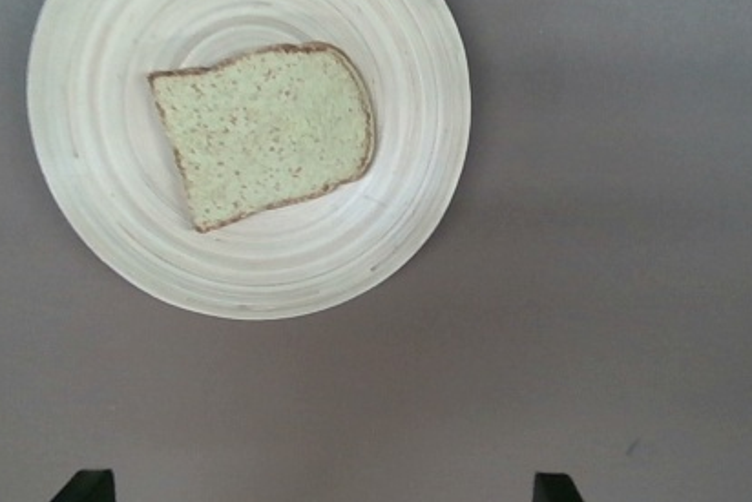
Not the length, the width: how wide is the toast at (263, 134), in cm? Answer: 14.6 centimetres
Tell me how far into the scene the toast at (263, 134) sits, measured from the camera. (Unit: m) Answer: 0.506 metres
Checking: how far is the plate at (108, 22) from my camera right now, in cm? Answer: 47.7 centimetres
